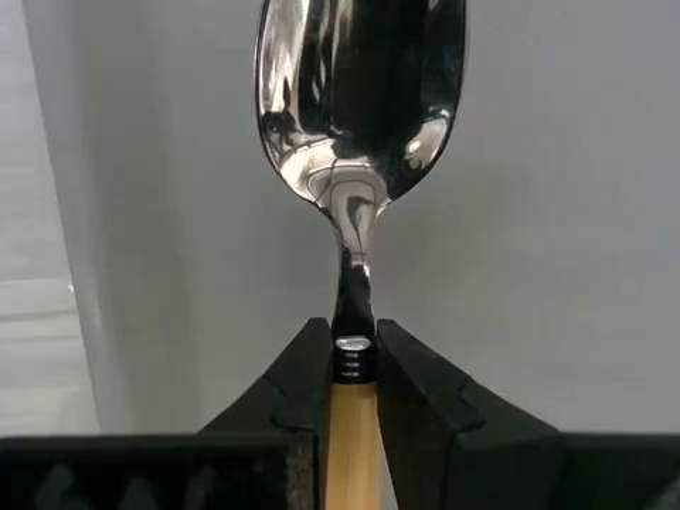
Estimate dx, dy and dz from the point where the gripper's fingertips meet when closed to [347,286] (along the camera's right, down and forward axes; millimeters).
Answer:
(-1, -14, -18)

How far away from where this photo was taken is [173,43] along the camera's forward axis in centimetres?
11.3

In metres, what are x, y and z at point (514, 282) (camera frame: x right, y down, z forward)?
(0.046, 0.007, 0.124)

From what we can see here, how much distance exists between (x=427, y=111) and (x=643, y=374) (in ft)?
0.314

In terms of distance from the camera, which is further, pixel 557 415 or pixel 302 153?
pixel 557 415

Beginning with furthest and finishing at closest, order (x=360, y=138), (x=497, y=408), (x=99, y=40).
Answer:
1. (x=99, y=40)
2. (x=360, y=138)
3. (x=497, y=408)

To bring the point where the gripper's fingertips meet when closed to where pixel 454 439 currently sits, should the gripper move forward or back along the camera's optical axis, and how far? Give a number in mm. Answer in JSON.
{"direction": "back", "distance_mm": 50}

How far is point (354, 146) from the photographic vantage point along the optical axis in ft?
0.295

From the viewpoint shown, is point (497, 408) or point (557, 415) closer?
point (497, 408)

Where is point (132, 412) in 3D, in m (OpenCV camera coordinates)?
(-0.063, 0.048, 0.135)

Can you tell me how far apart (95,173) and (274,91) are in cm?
6.3

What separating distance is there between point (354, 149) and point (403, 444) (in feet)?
0.181

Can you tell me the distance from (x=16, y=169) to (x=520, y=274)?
143mm

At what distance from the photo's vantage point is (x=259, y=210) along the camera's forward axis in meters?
0.120

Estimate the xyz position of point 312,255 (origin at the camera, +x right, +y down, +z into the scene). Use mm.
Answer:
(-7, 0, 121)

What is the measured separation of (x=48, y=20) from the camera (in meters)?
0.113

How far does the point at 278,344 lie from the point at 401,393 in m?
0.055

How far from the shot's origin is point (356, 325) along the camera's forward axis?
92 mm

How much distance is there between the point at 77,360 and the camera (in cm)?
13.2

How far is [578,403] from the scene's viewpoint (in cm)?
12.9

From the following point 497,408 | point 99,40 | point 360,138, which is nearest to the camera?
point 497,408

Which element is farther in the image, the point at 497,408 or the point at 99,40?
the point at 99,40

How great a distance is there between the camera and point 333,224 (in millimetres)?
92

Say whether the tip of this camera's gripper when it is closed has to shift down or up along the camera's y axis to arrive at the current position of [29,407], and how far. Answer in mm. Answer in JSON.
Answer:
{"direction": "down", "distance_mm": 29}

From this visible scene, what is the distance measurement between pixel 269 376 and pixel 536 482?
0.043m

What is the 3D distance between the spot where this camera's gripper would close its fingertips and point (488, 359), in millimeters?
43

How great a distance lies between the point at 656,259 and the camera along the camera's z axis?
121mm
